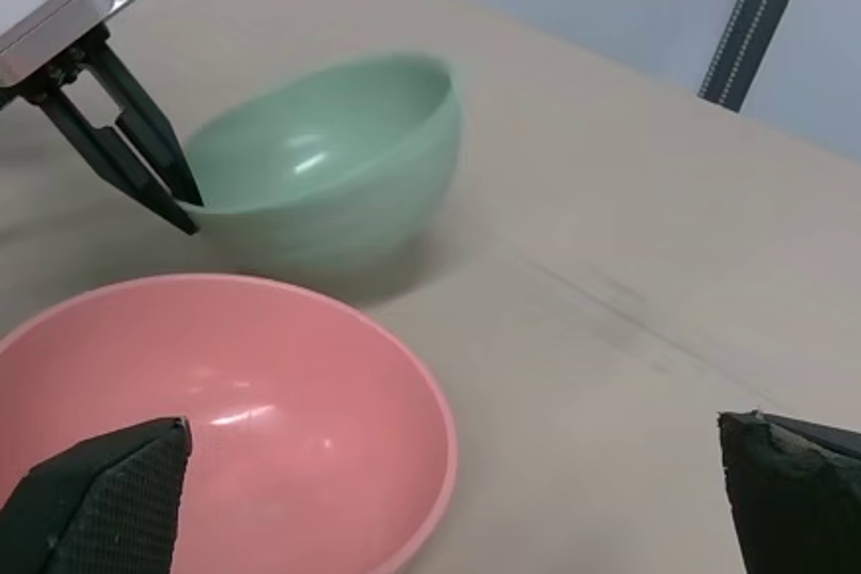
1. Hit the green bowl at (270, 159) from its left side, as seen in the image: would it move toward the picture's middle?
yes
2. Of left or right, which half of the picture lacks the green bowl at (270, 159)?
right
